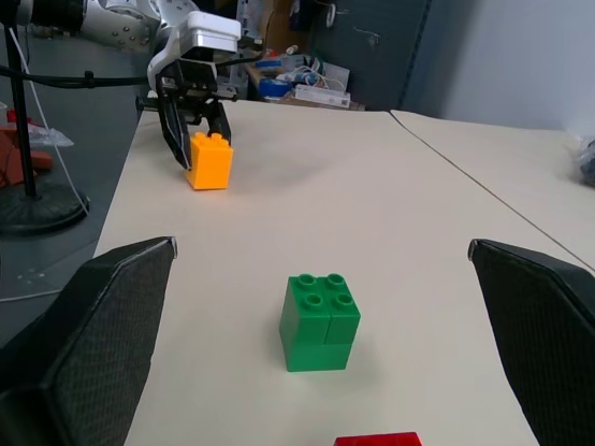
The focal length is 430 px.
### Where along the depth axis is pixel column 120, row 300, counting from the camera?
2.8in

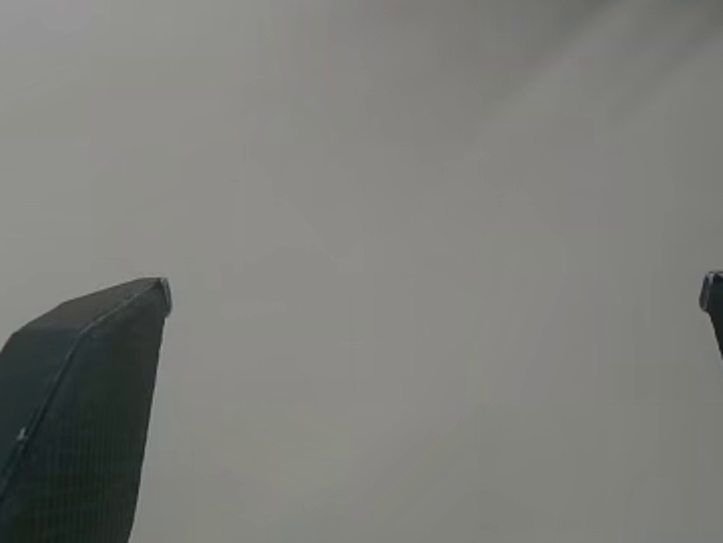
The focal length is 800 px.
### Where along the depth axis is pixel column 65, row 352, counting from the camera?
2.8in

